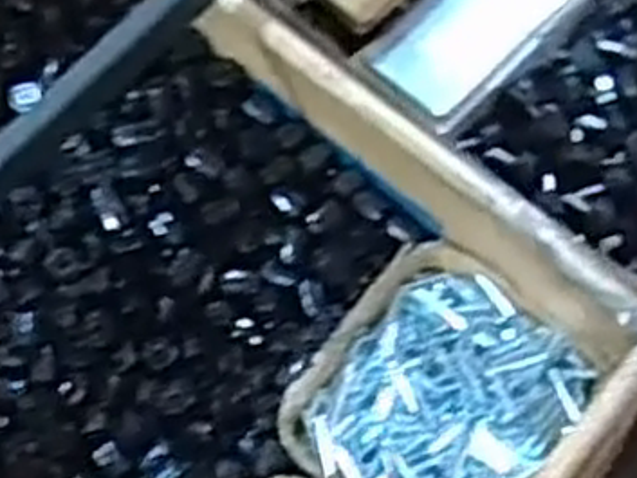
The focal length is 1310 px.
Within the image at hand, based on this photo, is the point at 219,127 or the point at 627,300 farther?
the point at 219,127

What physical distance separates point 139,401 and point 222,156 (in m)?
0.162

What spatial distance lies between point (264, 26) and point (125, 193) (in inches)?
5.80

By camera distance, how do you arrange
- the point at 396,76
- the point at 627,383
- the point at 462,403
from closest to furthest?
1. the point at 627,383
2. the point at 462,403
3. the point at 396,76

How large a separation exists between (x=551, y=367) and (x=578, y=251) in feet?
0.332

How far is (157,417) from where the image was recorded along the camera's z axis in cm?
77.1

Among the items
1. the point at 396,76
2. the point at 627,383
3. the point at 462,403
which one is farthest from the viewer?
the point at 396,76

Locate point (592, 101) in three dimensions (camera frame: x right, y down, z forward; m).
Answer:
(0.181, -0.090, 0.852)

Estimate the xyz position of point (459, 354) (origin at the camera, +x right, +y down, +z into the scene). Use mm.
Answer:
(84, 69, 777)

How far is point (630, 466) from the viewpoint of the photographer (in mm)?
825

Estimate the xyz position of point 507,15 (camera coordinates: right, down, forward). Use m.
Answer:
(0.130, -0.153, 0.885)

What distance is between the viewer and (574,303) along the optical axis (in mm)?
737

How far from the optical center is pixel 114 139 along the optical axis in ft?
2.736

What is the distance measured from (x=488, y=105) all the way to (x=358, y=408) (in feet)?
0.730

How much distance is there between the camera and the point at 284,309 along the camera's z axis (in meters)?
0.814

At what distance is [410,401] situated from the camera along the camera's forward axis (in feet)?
2.531

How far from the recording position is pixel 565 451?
649 millimetres

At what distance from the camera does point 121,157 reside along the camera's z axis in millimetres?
832

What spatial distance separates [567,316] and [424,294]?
0.306 ft

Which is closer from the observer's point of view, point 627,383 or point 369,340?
point 627,383

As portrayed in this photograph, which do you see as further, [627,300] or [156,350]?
[156,350]

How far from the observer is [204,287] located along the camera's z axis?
814 millimetres

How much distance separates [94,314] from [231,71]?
0.580ft
